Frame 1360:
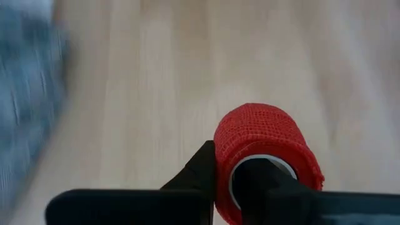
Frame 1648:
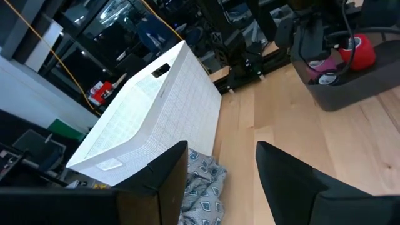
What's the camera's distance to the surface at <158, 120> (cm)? ~39.9 cm
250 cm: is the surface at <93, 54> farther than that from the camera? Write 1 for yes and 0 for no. 1
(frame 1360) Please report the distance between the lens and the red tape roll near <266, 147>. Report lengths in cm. ~8.0 cm
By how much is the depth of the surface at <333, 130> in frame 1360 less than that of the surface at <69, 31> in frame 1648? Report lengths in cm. 287.6 cm
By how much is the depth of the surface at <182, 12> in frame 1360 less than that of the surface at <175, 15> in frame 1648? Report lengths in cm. 264.9 cm
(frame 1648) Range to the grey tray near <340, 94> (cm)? ~36.9 cm
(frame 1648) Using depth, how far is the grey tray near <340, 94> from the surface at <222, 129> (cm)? ~30.0 cm
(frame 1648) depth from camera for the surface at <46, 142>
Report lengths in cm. ~279.9 cm
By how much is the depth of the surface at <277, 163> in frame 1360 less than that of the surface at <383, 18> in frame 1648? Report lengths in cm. 21.0 cm
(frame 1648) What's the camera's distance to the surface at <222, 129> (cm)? ~58.2 cm
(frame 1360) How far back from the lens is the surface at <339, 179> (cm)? ~16.6 cm
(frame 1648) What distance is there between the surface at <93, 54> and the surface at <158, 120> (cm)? ~336.9 cm
